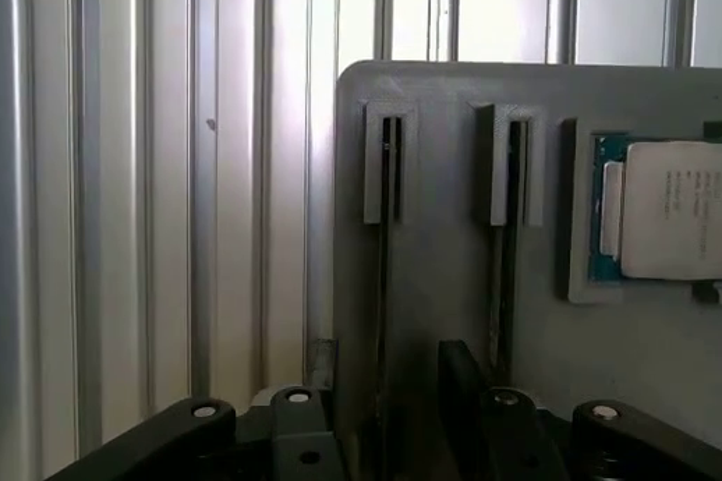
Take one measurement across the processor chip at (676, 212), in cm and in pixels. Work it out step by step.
True size ~ 4.3 cm
Edges: (674, 280), (679, 141)
Apparent size = sqrt((679 - 674)**2 + (280 - 141)**2) = 139 px
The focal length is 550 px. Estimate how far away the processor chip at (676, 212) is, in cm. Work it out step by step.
Depth = focal length * true size / apparent size = 550 * 4.3 / 139 = 17.0 cm
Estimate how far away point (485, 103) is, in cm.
17.7
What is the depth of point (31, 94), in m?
0.19
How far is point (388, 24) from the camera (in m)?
0.18
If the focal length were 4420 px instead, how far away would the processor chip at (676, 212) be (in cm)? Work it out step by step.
Depth = focal length * true size / apparent size = 4420 * 4.3 / 139 = 136.7 cm
